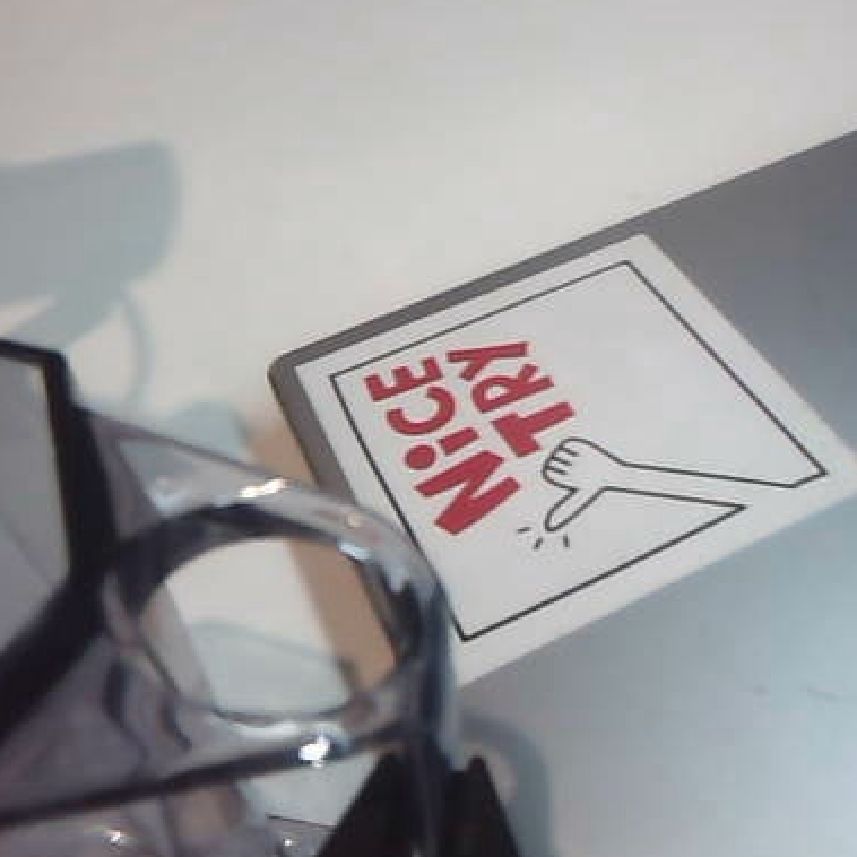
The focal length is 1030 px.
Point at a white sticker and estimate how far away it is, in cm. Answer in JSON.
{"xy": [575, 435], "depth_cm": 21.2}
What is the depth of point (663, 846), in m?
0.16
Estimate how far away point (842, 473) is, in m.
0.20
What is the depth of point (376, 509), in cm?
20.3
